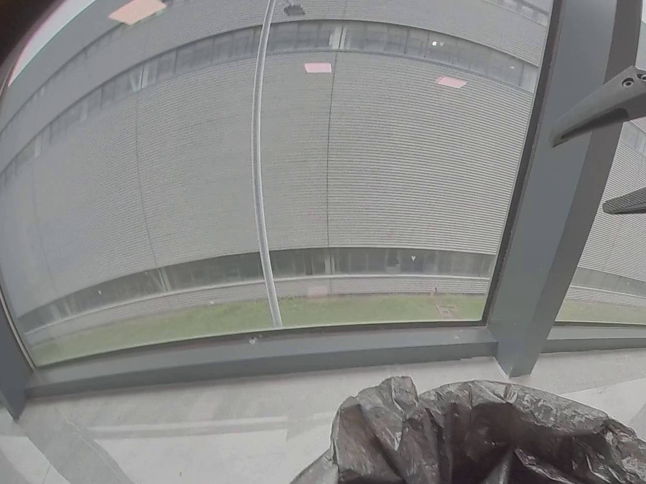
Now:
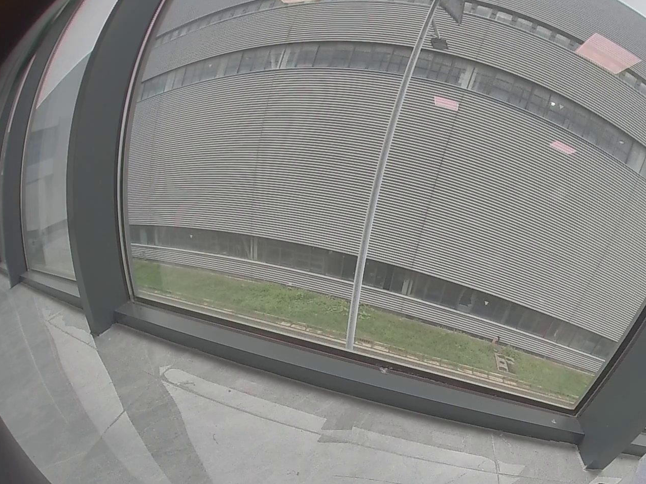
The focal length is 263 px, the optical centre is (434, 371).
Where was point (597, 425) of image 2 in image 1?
[506, 330]
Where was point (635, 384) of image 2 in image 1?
[528, 266]
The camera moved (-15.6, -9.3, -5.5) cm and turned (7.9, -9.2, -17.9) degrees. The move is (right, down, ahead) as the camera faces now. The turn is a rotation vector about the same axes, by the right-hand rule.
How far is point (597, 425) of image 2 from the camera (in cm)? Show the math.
Match in image 1: (506, 330)
Lens distortion: too large to triangulate
Estimated depth ≈ 60.2 cm
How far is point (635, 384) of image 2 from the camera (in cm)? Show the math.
Match in image 1: (528, 266)
Lens distortion: too large to triangulate
Estimated depth ≈ 51.2 cm
